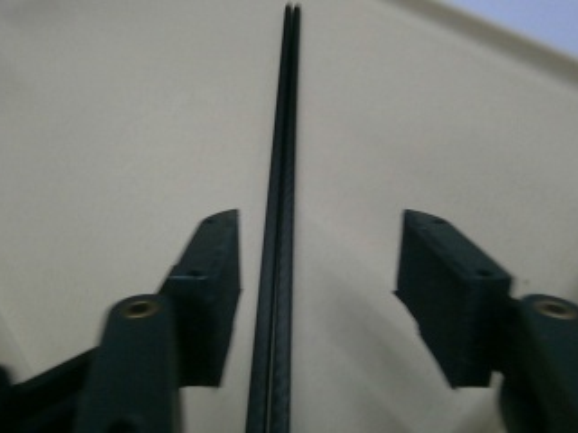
**Distance from the chopsticks near (284,181) to the tray near (85,136)? (Unit: millimeters) Tell me briefly.**
About 105 millimetres.

**What's the depth of the tray near (85,136) in this frame? (Unit: millimeters) Tell me briefly.**
The tray near (85,136) sits about 192 millimetres away.

**The surface at (537,226) is how far from the surface at (102,233)? (Unit: millimeters) Tell me briefly.**
About 171 millimetres.

**the depth at the chopsticks near (284,181)? (Unit: millimeters) Tell me briefly.**
166 millimetres.

**Please give distance of the surface at (233,204) from the surface at (29,316). (Unit: millimeters) Tell me briefly.**
About 87 millimetres apart.

**What's the distance between the surface at (186,147) and the surface at (248,27)? (Unit: millimeters) Tell me briefly.**
About 95 millimetres, straight-line.

**What's the camera's distance to the surface at (537,226)? (Unit: millimeters) Tell me briefly.**
Its depth is about 147 millimetres.

**The surface at (248,27) is it farther from camera than the surface at (29,316)? True or false?**
true

